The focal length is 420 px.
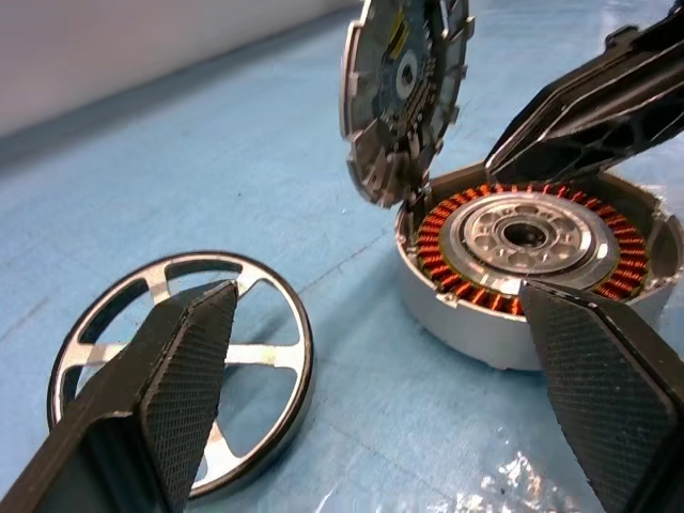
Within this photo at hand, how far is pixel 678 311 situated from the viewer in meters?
0.150

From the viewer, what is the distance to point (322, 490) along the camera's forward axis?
0.118 m

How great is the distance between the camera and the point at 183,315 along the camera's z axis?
0.252 feet

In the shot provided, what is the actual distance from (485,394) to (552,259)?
0.164ft

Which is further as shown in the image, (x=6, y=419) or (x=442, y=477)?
(x=6, y=419)

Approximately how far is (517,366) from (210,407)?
0.094 meters

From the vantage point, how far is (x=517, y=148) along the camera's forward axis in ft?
0.417

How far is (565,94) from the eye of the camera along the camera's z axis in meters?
0.124

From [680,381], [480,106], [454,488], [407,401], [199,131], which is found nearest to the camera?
[680,381]

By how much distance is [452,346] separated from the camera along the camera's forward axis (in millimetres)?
143

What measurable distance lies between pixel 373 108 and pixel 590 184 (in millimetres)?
96

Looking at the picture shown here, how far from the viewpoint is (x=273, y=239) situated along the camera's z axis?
219mm

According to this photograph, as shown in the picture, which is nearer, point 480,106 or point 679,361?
point 679,361

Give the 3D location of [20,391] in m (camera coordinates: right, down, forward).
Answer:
(-0.129, 0.052, 0.165)

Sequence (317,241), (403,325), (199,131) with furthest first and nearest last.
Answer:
(199,131) > (317,241) > (403,325)

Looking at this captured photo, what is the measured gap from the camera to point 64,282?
0.717 ft

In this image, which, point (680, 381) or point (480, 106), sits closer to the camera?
point (680, 381)

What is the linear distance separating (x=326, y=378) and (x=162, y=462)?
0.290 ft

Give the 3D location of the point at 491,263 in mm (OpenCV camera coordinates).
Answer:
(50, 1, 141)

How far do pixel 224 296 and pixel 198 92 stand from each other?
421 mm

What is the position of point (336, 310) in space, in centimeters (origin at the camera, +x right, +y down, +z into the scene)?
(-0.3, 2.0, 17.4)

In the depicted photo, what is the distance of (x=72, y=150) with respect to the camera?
14.72 inches

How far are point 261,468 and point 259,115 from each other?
31.7 centimetres
